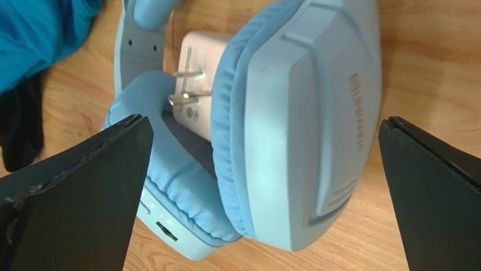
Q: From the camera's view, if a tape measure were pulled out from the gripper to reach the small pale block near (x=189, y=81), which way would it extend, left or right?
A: left
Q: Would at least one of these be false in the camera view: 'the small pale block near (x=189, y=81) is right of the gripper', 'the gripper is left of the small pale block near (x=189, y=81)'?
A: yes
